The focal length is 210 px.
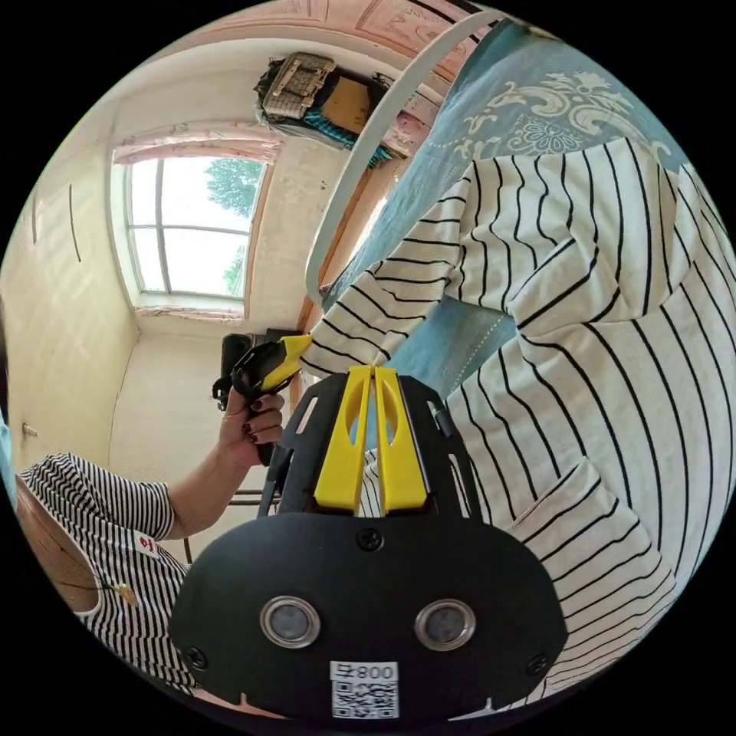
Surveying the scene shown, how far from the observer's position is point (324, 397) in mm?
95

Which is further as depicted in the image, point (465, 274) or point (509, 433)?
point (465, 274)

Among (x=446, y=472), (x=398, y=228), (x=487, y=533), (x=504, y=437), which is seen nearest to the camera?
(x=487, y=533)

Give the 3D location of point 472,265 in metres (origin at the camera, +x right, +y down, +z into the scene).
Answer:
(0.090, -0.098, 0.165)

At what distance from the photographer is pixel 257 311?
103.55 inches

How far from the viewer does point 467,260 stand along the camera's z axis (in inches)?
6.68

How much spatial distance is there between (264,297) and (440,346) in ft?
9.475

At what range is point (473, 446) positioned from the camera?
0.528 feet

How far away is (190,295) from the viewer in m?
2.116

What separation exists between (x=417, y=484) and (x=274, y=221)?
251.0cm

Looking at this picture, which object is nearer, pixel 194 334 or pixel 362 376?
pixel 362 376

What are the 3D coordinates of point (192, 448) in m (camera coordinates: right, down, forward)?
(-2.273, 0.930, 2.060)

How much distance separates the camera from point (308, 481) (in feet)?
0.206

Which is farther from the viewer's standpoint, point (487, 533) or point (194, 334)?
point (194, 334)

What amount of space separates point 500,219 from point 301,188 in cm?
225.3

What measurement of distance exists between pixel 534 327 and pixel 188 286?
3306mm

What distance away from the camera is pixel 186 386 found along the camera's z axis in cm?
225.7

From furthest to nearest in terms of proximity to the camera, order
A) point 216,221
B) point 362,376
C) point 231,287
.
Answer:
point 231,287, point 216,221, point 362,376

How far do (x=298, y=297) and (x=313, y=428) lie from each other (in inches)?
114.75

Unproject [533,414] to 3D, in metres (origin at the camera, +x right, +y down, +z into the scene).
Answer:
(0.108, 0.026, 0.119)

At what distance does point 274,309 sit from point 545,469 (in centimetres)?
311.1

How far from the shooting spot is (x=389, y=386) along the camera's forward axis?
0.342ft

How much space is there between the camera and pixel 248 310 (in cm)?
256.4
